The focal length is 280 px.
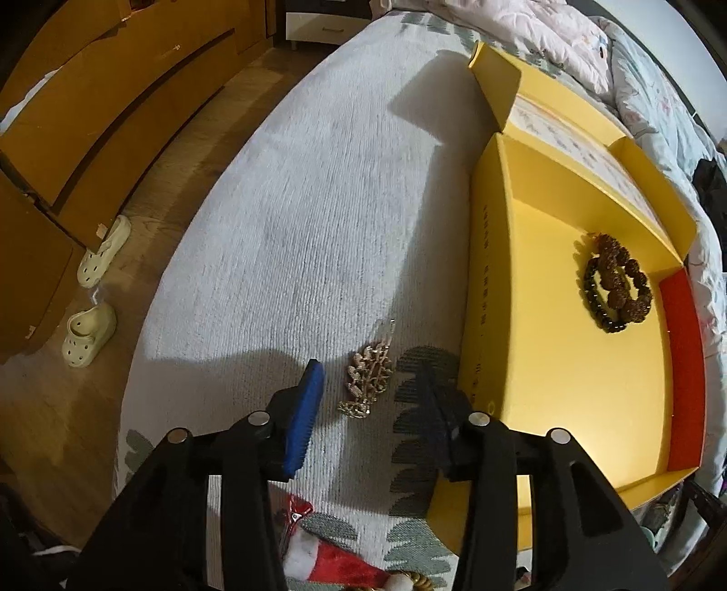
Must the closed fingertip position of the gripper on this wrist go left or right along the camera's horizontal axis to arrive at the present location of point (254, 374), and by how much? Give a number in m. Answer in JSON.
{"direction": "left", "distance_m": 0.058}

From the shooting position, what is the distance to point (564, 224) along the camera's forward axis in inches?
8.26

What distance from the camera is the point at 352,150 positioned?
0.634 ft

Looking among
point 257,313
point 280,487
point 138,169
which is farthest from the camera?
point 138,169

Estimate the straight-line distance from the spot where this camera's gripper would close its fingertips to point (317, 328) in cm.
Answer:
3.3

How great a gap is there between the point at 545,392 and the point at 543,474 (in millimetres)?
114

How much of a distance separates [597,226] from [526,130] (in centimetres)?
11.8

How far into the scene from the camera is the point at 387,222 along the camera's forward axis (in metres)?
0.169

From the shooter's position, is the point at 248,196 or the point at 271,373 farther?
the point at 248,196

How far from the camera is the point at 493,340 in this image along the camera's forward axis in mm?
115

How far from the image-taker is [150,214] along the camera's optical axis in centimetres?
60.9

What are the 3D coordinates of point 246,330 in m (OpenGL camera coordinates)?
(-0.065, -0.019, -0.143)

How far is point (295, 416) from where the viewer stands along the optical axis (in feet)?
0.266

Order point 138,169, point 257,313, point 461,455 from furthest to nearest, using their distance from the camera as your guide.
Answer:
point 138,169 → point 257,313 → point 461,455

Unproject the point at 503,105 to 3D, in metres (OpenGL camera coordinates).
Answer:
(0.110, 0.151, -0.165)

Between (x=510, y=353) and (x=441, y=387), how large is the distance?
3.2cm

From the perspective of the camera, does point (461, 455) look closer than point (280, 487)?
Yes

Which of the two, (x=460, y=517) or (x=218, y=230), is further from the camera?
(x=218, y=230)

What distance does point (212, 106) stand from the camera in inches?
30.15

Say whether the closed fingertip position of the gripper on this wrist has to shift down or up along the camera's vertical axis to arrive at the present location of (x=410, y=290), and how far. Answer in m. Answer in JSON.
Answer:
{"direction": "up", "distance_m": 0.038}

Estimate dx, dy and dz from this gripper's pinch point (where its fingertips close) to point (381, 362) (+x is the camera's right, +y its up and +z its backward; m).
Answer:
(0.008, 0.002, -0.009)

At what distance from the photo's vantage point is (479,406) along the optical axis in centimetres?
10.8

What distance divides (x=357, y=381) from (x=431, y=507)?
8.1cm

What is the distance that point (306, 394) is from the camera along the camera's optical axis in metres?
0.095

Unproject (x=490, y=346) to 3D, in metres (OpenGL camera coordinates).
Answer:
(0.056, -0.022, -0.115)

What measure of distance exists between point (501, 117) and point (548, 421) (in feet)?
0.724

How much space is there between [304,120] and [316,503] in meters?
0.285
